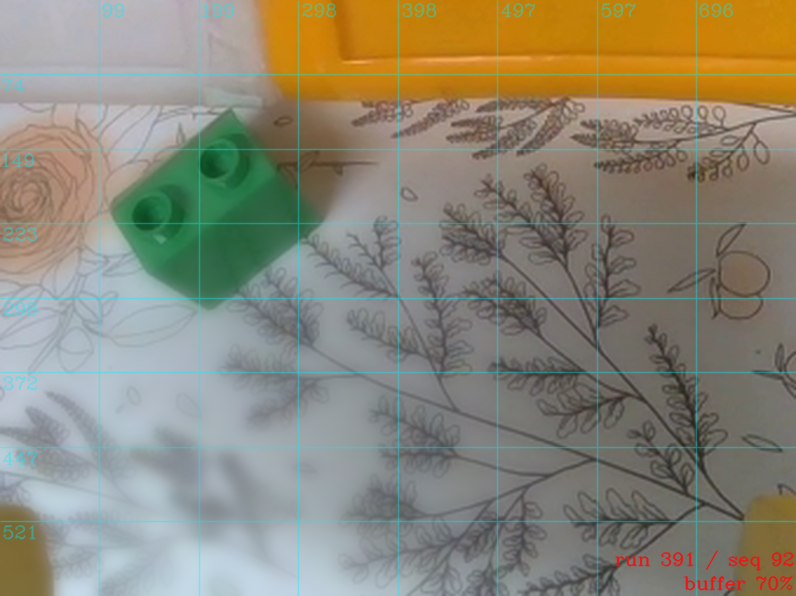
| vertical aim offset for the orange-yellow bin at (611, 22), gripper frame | 0.032 meters up. |
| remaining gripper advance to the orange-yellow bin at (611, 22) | 0.087 meters. |
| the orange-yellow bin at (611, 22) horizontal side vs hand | Right. |
